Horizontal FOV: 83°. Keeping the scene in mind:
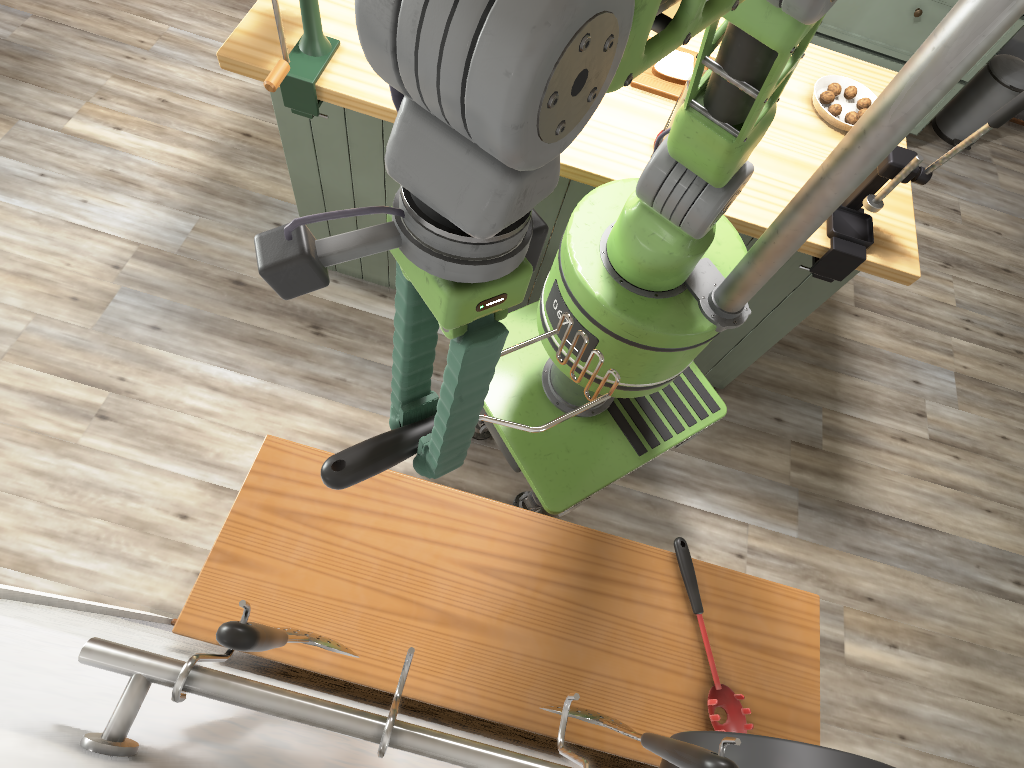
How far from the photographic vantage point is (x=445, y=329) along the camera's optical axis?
1.027 ft

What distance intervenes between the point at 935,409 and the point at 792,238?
2.022 m

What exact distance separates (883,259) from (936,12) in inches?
76.42

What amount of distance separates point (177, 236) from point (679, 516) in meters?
2.012

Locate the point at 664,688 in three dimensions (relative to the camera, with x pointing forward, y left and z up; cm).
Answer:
(89.1, -23.5, -46.9)

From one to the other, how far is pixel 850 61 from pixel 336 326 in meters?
1.760

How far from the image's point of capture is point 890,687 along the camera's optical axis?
1.805 meters

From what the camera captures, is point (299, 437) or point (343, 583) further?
point (299, 437)

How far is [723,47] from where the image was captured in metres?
0.571

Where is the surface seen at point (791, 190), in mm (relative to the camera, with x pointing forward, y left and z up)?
(1349, -652, 452)

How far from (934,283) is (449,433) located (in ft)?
9.811

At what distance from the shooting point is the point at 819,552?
195.9 cm

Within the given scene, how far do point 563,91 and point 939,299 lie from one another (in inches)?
119.81

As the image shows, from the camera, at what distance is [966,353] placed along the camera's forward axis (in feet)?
8.073

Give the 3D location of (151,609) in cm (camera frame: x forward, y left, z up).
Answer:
(156.5, 97.6, -61.1)

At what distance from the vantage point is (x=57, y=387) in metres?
1.775

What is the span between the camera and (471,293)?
28.1cm

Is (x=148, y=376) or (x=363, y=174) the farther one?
(x=148, y=376)

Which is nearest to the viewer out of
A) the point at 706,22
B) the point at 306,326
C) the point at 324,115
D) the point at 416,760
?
the point at 706,22

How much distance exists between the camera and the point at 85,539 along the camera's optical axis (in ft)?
5.284

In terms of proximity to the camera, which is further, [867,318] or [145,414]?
[867,318]

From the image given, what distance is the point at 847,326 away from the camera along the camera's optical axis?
241.4 centimetres

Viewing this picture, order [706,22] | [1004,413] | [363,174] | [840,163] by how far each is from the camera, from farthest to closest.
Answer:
[1004,413] > [363,174] > [840,163] > [706,22]
